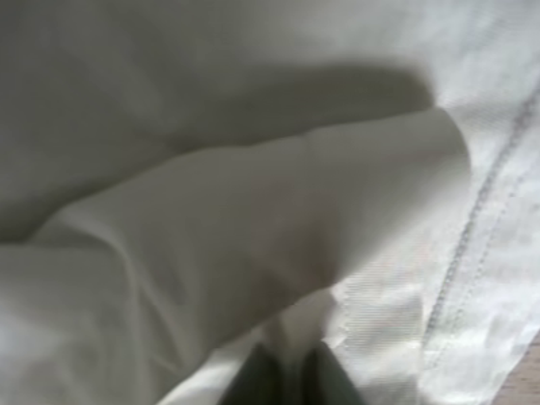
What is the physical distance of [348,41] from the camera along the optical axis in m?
0.086

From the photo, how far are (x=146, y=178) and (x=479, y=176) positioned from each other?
76 millimetres

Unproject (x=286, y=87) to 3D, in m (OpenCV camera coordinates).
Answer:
(0.004, -0.024, 0.092)

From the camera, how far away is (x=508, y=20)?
0.264ft

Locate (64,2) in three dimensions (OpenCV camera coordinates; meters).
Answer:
(-0.041, -0.040, 0.089)

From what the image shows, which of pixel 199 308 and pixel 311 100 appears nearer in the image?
pixel 311 100

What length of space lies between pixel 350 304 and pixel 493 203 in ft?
0.140

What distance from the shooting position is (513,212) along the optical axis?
0.097m

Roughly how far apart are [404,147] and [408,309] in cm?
4.5

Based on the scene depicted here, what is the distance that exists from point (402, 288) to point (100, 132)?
8.2 cm

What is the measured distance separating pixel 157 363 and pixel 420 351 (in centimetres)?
7.2

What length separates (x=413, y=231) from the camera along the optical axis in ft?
0.335

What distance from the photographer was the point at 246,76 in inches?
3.62

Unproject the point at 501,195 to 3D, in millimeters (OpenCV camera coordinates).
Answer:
(52, -2, 96)

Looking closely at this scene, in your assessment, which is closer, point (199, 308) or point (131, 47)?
point (131, 47)

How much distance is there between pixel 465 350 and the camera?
11.7cm

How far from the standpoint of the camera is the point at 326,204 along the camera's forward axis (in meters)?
0.099

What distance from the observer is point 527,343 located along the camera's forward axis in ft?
0.376

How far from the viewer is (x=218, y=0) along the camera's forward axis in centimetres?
8.5

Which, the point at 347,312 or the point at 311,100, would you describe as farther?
the point at 347,312

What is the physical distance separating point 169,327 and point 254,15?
7.9 centimetres
